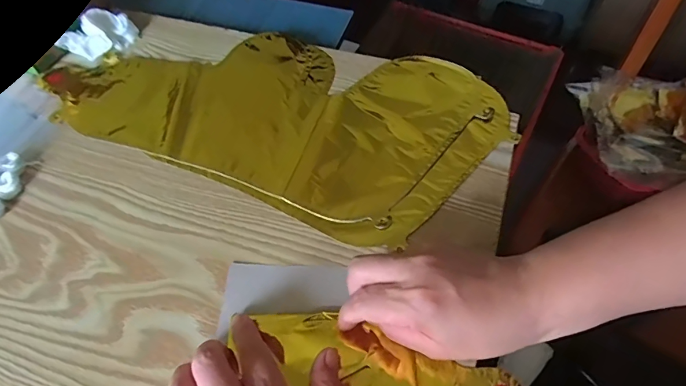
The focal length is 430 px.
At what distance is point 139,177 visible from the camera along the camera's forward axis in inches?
15.72

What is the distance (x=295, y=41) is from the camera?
0.49 metres

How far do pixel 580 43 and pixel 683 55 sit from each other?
0.34 metres

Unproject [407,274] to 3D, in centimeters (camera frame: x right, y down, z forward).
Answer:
(3.9, 4.9, 26.2)

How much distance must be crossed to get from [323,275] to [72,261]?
0.21 meters

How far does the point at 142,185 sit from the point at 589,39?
5.727 feet

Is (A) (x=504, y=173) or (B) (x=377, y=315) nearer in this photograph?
(B) (x=377, y=315)

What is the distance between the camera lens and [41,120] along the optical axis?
17.38 inches

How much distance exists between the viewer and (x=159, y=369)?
12.12 inches

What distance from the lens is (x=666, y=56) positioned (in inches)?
56.89

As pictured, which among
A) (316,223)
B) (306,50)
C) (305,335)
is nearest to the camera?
(305,335)

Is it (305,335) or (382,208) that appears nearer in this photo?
(305,335)

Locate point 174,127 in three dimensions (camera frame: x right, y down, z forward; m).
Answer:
(-0.166, -0.064, 0.429)

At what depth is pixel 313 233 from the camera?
1.174ft

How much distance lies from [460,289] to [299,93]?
27.3cm

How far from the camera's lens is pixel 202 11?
1.837 ft

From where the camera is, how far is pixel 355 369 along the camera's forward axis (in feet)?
0.97

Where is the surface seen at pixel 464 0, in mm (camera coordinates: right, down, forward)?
(523, -830, 1877)

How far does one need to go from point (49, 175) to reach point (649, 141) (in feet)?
2.68

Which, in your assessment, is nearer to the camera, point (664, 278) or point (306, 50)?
point (664, 278)

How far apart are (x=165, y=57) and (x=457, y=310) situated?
1.375 ft

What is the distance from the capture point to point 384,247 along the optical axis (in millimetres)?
348

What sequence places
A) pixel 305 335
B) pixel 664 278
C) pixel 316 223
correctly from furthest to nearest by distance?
pixel 316 223 → pixel 305 335 → pixel 664 278
